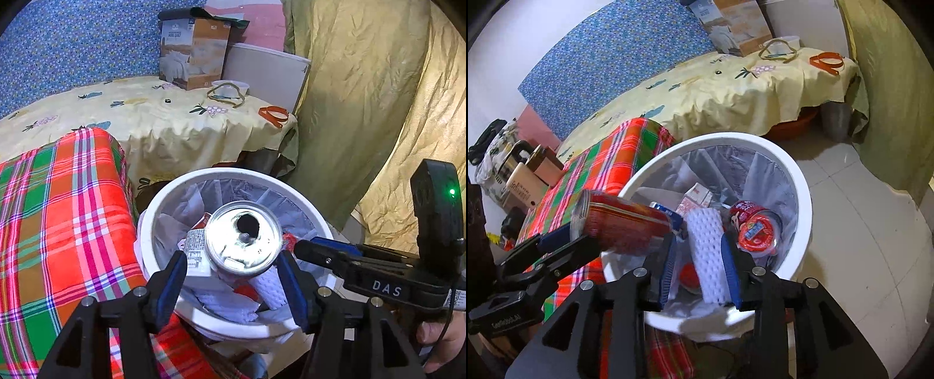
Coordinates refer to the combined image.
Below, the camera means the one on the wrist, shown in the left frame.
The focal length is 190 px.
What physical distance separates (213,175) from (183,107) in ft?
1.835

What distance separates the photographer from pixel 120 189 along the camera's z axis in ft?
0.767

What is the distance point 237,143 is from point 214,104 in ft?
0.831

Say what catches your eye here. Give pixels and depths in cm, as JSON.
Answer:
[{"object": "orange strap", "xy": [274, 114], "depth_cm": 84.7}, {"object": "yellow tablecloth", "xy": [159, 122], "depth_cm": 56.0}, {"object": "small white bowl", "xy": [241, 86], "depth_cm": 104.9}]

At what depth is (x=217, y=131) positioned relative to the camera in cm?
65.0

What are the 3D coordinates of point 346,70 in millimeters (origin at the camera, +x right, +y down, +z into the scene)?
(520, -566, 638)

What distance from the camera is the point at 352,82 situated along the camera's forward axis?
2.130 ft

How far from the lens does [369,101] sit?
61.6cm

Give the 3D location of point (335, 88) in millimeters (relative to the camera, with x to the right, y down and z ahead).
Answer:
(480, -488, 716)

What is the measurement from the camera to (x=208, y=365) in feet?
0.344

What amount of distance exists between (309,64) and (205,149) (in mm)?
726

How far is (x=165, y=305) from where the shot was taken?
0.232ft

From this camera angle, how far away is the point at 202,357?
110 millimetres

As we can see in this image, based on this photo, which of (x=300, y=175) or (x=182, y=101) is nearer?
(x=182, y=101)

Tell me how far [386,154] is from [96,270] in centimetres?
102.8

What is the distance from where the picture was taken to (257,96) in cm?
110.2

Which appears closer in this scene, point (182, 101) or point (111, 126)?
point (111, 126)

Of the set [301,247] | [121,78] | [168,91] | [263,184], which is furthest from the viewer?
[121,78]
